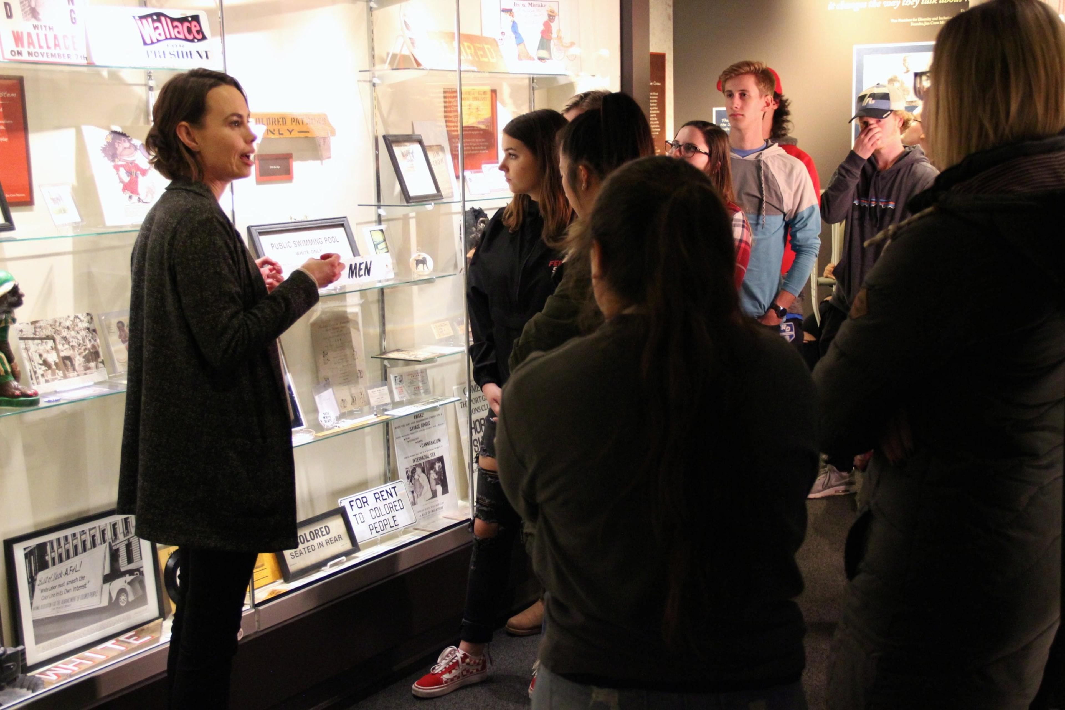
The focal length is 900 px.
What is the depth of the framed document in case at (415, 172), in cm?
329.5
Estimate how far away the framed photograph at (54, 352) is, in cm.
233.2
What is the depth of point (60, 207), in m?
2.352
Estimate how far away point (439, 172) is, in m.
3.396
